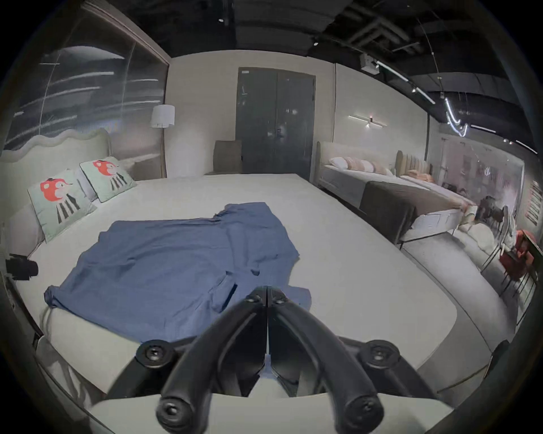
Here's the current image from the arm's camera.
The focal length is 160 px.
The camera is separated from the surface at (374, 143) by 9.6 feet.
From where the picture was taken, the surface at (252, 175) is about 4.3 feet away.
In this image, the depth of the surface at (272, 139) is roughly 9.0 feet.
